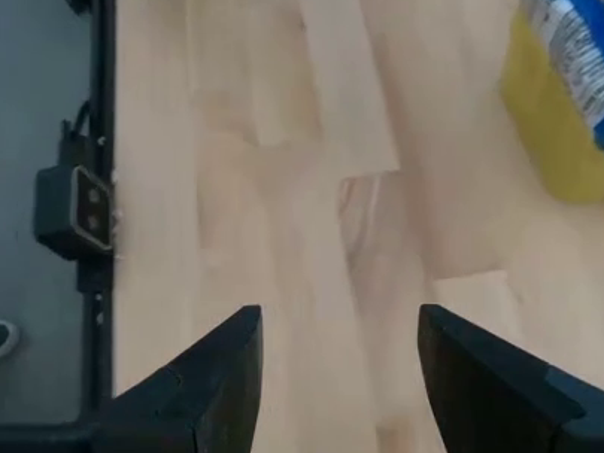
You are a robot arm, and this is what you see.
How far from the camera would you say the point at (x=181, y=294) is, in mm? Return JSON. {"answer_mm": 303}
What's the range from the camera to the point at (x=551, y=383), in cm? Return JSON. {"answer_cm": 6.8}
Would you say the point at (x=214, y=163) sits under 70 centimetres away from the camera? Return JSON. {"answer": true}
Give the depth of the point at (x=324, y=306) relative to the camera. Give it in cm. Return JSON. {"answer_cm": 29.3}
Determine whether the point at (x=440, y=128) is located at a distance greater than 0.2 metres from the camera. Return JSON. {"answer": true}
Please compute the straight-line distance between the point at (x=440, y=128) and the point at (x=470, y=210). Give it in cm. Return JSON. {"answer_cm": 6.4}
